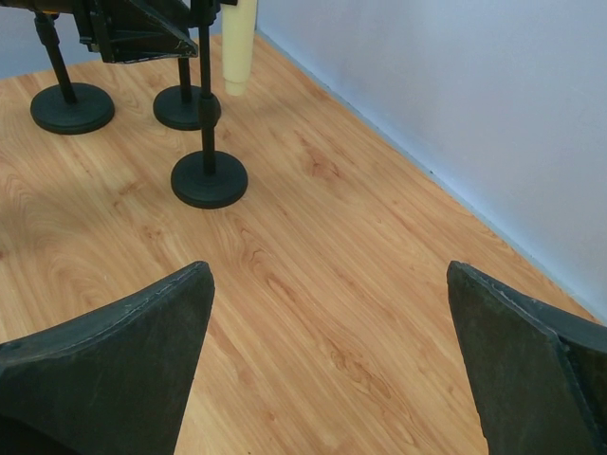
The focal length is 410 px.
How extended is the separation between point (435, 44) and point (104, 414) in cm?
66.3

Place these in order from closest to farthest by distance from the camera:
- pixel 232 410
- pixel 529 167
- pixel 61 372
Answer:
1. pixel 61 372
2. pixel 232 410
3. pixel 529 167

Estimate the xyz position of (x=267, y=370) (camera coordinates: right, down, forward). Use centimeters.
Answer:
(-3.9, 15.9, 45.8)

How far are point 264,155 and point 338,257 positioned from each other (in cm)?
22.0

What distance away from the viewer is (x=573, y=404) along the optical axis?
0.071m

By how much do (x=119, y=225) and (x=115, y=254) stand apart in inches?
1.85

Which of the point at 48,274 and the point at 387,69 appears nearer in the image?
the point at 48,274

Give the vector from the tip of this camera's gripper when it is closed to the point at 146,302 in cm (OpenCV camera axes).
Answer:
(-4.5, 0.2, -4.4)

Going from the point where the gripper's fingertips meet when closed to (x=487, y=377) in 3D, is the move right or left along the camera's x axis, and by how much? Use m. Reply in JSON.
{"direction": "right", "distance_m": 0.047}

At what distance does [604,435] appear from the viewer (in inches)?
2.49

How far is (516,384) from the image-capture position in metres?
0.094

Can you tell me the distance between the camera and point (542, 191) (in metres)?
0.571

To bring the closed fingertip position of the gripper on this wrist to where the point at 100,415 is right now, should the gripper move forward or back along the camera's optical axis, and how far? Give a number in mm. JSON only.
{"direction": "back", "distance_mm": 68}

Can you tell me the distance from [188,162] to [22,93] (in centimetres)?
31.4

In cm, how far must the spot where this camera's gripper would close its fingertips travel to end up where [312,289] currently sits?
38.4

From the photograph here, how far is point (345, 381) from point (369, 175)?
0.344m

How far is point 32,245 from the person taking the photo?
51.6 cm

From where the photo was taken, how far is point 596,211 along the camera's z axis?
0.520 m

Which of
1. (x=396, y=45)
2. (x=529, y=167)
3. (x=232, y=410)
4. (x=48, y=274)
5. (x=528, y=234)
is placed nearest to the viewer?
(x=232, y=410)

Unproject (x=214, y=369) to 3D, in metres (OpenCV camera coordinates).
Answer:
(-0.096, 0.155, 0.452)

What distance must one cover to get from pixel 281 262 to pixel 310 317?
0.087 metres

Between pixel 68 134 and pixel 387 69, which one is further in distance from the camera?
pixel 387 69

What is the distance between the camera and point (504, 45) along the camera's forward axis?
20.85 inches

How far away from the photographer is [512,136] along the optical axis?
1.878ft

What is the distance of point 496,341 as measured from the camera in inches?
4.13

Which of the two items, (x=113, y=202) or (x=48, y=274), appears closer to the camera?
(x=48, y=274)

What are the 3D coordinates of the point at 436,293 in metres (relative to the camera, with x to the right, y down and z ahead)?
(0.184, 0.091, 0.548)
